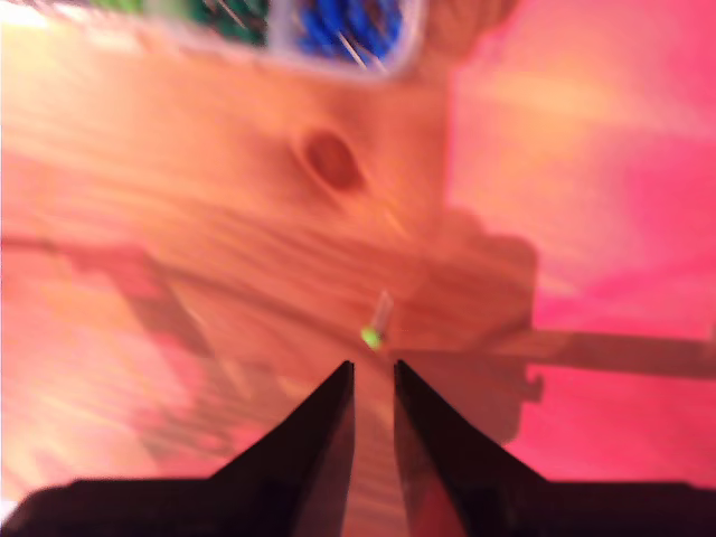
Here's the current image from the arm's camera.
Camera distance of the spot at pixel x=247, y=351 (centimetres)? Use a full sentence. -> From the lens, the spot at pixel x=247, y=351 is about 14.7 centimetres away.
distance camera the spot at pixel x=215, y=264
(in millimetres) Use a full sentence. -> Along the camera's viewing axis, the spot at pixel x=215, y=264 is 138 millimetres out.
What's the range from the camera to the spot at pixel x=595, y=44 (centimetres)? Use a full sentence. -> The distance between the lens and the spot at pixel x=595, y=44 is 10.5 centimetres.
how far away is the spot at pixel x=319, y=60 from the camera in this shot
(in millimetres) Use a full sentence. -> The z-distance from the camera to the spot at pixel x=319, y=60 is 104 millimetres.
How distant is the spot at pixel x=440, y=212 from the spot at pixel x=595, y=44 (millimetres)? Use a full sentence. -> Taking depth into account, the spot at pixel x=595, y=44 and the spot at pixel x=440, y=212 are 47 millimetres apart.
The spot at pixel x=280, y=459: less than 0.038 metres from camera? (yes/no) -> No
